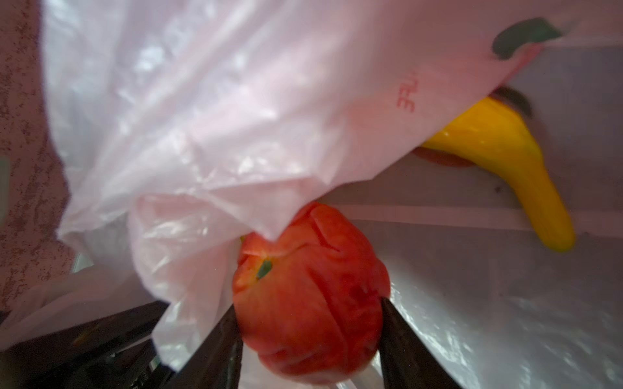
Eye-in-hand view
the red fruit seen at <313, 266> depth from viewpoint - 7.4 cm
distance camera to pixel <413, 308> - 12.5 cm
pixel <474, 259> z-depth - 11.2 cm
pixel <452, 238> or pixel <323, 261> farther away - Pixel <452, 238>
